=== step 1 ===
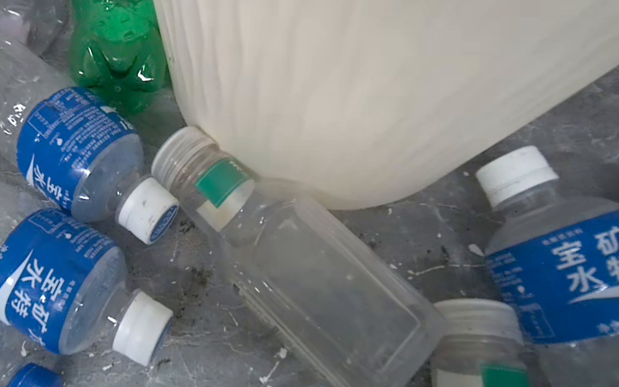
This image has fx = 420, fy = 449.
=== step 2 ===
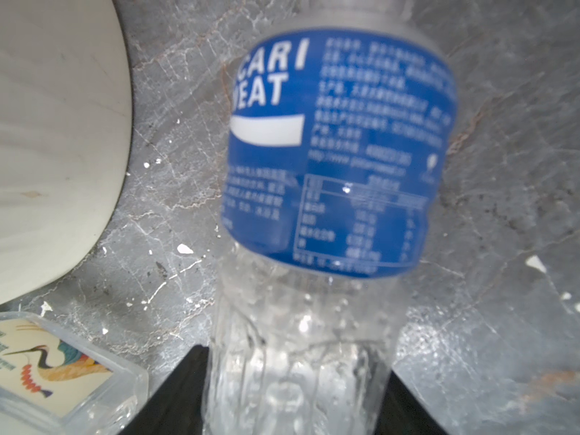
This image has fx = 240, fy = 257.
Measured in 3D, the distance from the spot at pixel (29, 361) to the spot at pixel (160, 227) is nine centimetres.
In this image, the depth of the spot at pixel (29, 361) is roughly twelve centimetres.
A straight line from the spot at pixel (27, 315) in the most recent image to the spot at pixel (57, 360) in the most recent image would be five centimetres long.
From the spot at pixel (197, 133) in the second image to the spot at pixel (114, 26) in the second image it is six centimetres.
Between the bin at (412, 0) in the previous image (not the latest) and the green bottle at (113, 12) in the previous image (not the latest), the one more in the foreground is the bin.
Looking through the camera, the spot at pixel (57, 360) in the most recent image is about twelve centimetres away.
